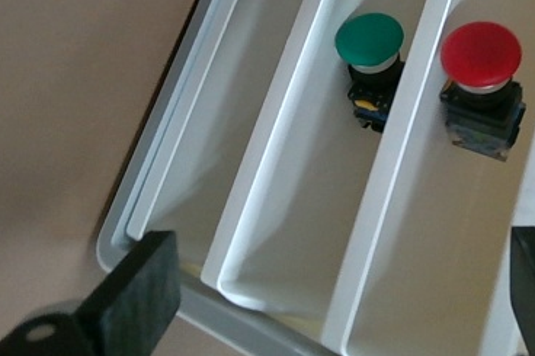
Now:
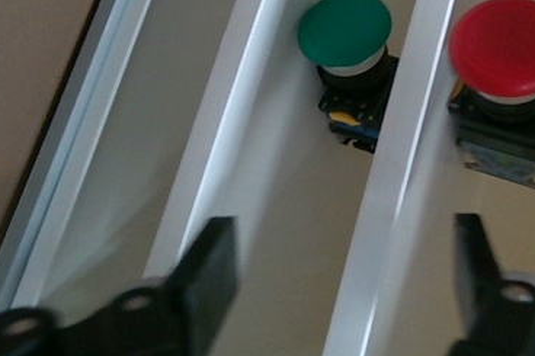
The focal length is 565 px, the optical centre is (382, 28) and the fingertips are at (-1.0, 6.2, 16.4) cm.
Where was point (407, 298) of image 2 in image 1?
[400, 239]
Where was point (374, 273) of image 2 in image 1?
[377, 219]
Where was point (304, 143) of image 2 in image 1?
[335, 123]
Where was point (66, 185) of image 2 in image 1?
[165, 147]
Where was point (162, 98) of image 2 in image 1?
[233, 89]
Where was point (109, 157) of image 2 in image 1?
[195, 131]
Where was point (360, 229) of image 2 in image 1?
[370, 187]
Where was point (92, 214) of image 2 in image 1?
[181, 170]
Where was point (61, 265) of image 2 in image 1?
[160, 203]
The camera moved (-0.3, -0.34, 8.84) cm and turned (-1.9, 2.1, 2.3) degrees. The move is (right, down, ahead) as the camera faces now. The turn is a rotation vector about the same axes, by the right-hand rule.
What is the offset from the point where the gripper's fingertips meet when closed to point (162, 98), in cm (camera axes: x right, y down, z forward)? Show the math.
In image 1: (233, 89)
Lens distortion: small
Without the rotation = (233, 89) rotated by (1.9, -2.1, -2.3) degrees = (213, 77)
Disparity in x = 213 − 162 = 51 px
Pixels from centre = 213 − 382 = -169 px
Depth = (focal length × move right − pixels from centre × move ahead) / disparity = (565 × (-0.3) − (-169) × 8.84) / 51 = (-169.5 − (-1493.96)) / 51 = 1324.46 / 51 = 26.0 cm
Right of the camera = (x − centre x) × depth / focal length = (162 − 382) × 26.0 / 565 = -10.1 cm
Down from the camera = (y − centre y) × depth / focal length = (98 − 28) × 26.0 / 565 = 3.2 cm
From the fingertips = (right, down, depth) − fingertips = (-10.1, 3.2, 26.0) − (-1.0, 6.2, 16.4) = (-9.1, -3.0, 9.6) cm
Would the fingertips close on that exact spot? no
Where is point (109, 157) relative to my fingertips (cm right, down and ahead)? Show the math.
In image 1: (195, 131)
Lens distortion: small
Without the rotation = (195, 131) rotated by (1.9, -2.1, -2.3) degrees = (177, 121)
Disparity in x = 177 − 109 = 68 px
Pixels from centre = 177 − 382 = -205 px
Depth = (focal length × move right − pixels from centre × move ahead) / disparity = (565 × (-0.3) − (-205) × 8.84) / 68 = (-169.5 − (-1812.2)) / 68 = 1642.7 / 68 = 24.2 cm
Right of the camera = (x − centre x) × depth / focal length = (109 − 382) × 24.2 / 565 = -11.7 cm
Down from the camera = (y − centre y) × depth / focal length = (157 − 28) × 24.2 / 565 = 5.5 cm
From the fingertips = (right, down, depth) − fingertips = (-11.7, 5.5, 24.2) − (-1.0, 6.2, 16.4) = (-10.7, -0.7, 7.8) cm
Would the fingertips close on that exact spot? no
